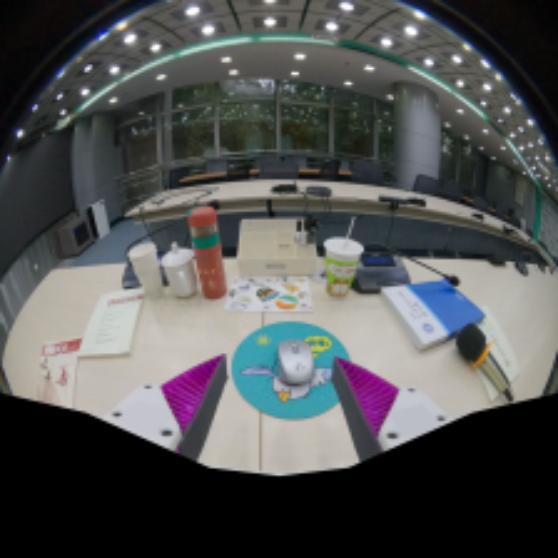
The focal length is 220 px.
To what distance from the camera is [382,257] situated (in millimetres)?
601

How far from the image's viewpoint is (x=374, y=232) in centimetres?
217.0

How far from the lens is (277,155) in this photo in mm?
4469

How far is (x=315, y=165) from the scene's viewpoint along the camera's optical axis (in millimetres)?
4567

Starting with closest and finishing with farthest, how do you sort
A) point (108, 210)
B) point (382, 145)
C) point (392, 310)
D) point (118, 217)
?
point (392, 310) → point (108, 210) → point (118, 217) → point (382, 145)

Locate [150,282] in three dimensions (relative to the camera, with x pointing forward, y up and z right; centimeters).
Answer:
(49.9, -1.2, -33.6)

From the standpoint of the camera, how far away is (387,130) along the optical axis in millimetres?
4229

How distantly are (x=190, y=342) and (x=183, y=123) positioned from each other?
516.6 centimetres

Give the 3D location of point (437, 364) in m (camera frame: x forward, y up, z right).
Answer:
(0.338, -0.182, 0.331)

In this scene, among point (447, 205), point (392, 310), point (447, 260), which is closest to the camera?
point (392, 310)

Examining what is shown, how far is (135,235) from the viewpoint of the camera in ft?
10.03

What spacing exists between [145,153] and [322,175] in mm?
4082

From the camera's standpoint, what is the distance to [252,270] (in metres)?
0.61

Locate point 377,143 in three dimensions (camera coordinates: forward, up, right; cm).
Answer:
(444.4, 352.4, 255.9)

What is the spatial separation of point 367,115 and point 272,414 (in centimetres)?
614.0

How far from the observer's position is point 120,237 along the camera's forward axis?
3062 mm

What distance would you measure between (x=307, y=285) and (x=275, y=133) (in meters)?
4.87

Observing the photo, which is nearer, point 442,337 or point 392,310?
point 442,337

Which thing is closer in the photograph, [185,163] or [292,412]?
[292,412]

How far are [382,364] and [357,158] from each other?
5645 mm

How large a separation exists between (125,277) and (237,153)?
15.291 feet

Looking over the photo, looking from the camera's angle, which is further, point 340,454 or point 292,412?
point 292,412

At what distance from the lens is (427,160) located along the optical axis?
2.75 meters
